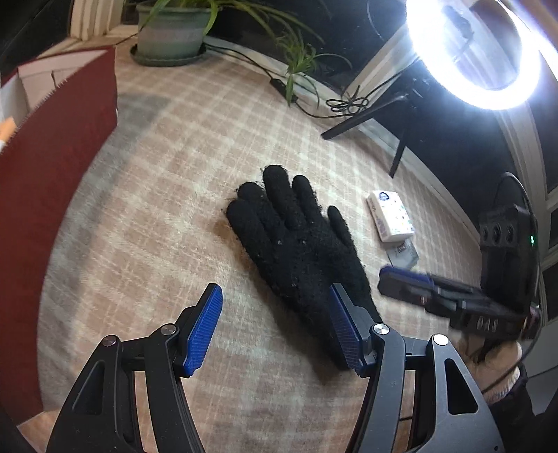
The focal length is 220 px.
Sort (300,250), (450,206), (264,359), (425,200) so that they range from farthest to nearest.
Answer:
(450,206)
(425,200)
(300,250)
(264,359)

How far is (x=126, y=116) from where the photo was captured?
0.182 meters

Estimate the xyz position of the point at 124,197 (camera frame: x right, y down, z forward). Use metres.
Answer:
(-0.132, -0.030, 0.152)

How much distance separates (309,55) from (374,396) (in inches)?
16.57

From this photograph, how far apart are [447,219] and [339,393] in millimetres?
566

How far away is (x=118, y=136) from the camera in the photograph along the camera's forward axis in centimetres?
16.9

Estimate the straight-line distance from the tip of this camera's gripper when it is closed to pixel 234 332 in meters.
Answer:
0.058

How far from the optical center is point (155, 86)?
0.218 m

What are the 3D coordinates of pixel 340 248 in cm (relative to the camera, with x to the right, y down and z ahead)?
(6.2, 1.6, 19.7)

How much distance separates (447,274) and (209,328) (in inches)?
19.28

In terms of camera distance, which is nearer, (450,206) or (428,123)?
(428,123)

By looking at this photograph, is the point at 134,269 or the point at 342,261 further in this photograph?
the point at 342,261

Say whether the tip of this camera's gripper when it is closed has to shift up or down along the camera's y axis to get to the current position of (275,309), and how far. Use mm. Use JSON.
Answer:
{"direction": "down", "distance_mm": 31}

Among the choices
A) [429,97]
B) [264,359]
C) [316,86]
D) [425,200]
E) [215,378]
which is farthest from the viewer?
[425,200]

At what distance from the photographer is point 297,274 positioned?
0.563 feet

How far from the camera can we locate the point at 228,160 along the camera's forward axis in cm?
21.7

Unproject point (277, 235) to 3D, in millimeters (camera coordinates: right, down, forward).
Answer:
(2, 3, 184)

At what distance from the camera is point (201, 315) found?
3.36 inches

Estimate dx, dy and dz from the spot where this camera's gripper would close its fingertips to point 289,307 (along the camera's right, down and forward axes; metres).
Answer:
(0.012, 0.030, 0.047)

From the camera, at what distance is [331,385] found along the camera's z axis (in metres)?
0.162

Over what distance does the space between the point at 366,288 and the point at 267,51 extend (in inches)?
18.79

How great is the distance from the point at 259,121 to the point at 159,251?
0.708 ft

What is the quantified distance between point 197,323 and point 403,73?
1.576ft

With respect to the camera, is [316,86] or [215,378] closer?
[215,378]

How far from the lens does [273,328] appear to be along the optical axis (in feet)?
0.545

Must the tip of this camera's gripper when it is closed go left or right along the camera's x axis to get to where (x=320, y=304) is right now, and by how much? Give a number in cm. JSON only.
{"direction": "right", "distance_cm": 3.7}

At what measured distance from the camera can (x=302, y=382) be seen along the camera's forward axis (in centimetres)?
15.4
